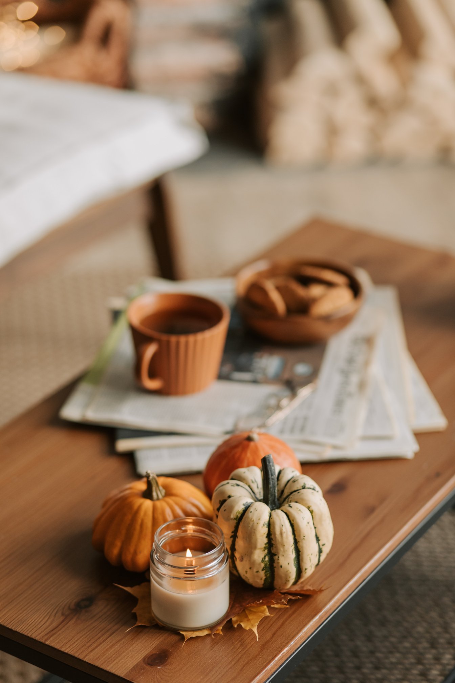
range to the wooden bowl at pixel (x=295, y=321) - 121.0 cm.
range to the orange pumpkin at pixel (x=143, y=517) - 92.4 cm.
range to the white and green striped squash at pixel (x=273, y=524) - 87.9 cm.
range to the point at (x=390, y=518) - 99.4 cm.
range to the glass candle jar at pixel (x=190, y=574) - 85.3 cm.
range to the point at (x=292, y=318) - 121.1 cm.
